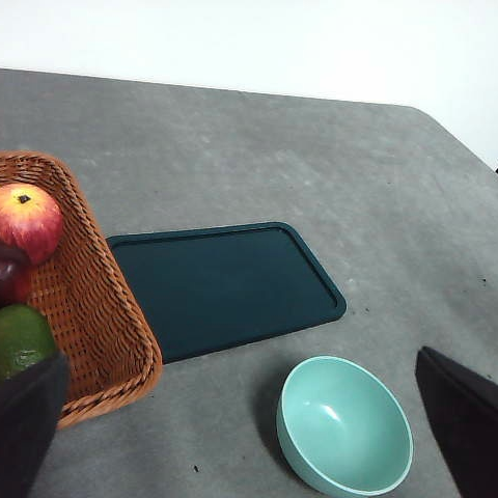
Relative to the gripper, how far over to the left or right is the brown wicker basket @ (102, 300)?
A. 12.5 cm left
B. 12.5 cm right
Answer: A. 12.5 cm left
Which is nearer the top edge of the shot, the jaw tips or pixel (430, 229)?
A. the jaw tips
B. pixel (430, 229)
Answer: B. pixel (430, 229)
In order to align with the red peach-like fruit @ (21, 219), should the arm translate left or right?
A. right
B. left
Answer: B. left
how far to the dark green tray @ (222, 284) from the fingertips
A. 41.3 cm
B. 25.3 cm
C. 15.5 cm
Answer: A. 41.3 cm
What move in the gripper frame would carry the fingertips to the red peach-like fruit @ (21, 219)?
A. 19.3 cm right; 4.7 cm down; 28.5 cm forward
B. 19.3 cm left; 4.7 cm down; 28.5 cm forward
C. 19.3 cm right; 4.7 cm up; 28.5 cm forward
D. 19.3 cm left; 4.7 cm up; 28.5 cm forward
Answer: B. 19.3 cm left; 4.7 cm down; 28.5 cm forward
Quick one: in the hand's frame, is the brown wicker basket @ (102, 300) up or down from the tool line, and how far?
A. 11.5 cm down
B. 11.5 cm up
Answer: A. 11.5 cm down
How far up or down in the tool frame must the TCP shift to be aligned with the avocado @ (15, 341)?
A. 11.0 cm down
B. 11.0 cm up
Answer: A. 11.0 cm down
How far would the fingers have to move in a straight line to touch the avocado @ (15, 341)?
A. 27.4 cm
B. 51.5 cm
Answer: A. 27.4 cm
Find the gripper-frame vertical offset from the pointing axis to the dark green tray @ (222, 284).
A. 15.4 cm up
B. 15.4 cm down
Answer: B. 15.4 cm down
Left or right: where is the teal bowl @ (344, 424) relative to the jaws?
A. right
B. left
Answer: A. right
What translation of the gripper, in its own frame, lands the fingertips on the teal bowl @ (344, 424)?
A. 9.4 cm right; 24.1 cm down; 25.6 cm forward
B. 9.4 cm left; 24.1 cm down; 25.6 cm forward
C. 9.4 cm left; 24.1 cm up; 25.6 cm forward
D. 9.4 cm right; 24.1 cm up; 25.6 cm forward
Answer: A. 9.4 cm right; 24.1 cm down; 25.6 cm forward
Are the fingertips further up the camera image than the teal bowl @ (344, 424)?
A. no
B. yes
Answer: B. yes
